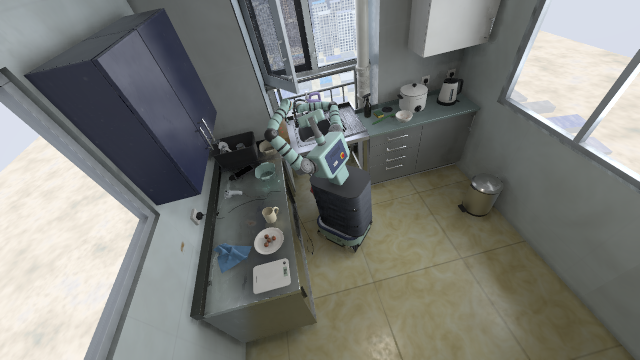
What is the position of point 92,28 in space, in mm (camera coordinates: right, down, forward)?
(-1084, -722, 1164)

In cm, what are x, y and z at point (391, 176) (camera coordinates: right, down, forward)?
(80.5, -3.9, 274.9)

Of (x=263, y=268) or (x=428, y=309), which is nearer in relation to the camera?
(x=263, y=268)

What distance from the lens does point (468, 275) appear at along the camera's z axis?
80.44 inches

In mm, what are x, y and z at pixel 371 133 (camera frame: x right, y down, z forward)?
(478, -432, 2268)

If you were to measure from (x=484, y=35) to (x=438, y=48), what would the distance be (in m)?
0.39

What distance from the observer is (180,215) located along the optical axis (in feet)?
4.91

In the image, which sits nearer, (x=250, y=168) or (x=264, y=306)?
(x=264, y=306)

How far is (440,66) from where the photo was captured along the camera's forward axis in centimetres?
237.6

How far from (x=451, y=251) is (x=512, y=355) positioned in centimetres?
78.2

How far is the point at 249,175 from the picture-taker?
2121 mm

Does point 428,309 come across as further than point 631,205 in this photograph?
Yes

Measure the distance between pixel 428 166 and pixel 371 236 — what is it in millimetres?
1064

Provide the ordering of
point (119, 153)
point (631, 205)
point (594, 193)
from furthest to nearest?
point (594, 193), point (631, 205), point (119, 153)

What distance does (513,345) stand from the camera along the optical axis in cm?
168.9

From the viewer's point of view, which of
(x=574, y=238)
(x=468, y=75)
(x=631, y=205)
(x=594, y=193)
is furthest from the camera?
(x=468, y=75)

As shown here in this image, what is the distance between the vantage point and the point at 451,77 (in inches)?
96.49

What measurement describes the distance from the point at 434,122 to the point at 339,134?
111.7 centimetres

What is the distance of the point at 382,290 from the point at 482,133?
175.4 centimetres

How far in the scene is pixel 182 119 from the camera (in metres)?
1.31

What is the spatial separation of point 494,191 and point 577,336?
1102 mm

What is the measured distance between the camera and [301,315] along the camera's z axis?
1.68 metres

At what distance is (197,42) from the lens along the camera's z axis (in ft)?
5.69
